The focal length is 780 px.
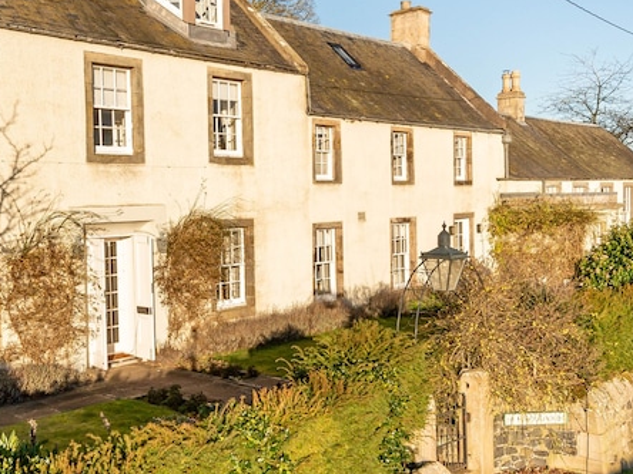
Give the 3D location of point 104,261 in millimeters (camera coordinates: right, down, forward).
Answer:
(-4239, 475, 15103)

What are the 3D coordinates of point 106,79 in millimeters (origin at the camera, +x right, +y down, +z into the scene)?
(-4134, -3093, 14825)

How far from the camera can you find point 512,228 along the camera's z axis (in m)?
27.2

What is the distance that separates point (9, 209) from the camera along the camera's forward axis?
12.9 metres

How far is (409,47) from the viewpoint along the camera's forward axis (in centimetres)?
2995

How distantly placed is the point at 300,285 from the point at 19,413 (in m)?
8.93

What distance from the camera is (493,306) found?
1159 cm

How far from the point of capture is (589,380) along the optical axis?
12.2m

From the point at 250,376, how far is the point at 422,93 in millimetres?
14698

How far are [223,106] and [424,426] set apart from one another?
411 inches

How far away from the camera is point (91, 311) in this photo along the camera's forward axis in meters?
14.4

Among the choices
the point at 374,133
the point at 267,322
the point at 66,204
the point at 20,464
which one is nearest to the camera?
the point at 20,464

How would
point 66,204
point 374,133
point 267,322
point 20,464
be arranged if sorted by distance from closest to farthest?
point 20,464, point 66,204, point 267,322, point 374,133

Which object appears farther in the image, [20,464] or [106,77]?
[106,77]

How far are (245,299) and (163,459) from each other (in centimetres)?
1240

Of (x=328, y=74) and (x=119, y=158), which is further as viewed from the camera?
(x=328, y=74)

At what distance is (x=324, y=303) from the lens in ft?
66.9

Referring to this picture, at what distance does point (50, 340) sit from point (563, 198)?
19.9 metres

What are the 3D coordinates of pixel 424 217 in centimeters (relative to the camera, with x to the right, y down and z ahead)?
(320, -63, 2481)

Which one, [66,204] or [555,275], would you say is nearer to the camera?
[66,204]

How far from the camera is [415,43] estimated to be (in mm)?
30024

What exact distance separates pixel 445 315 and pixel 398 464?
400 cm

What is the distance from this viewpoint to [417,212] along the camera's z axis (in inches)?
965
